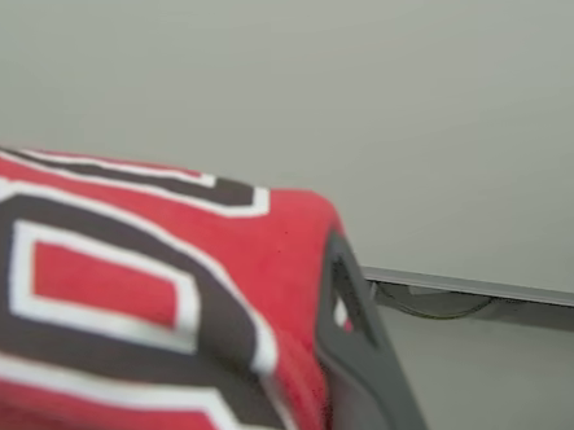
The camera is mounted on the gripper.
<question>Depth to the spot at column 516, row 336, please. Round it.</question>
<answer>about 77 centimeters</answer>
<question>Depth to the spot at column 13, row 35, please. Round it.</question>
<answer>about 71 centimeters</answer>
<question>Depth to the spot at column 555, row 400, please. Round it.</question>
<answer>about 69 centimeters</answer>
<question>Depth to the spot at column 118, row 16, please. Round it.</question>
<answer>about 66 centimeters</answer>
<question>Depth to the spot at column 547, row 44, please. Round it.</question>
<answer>about 56 centimeters</answer>
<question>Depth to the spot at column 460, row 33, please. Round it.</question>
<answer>about 58 centimeters</answer>
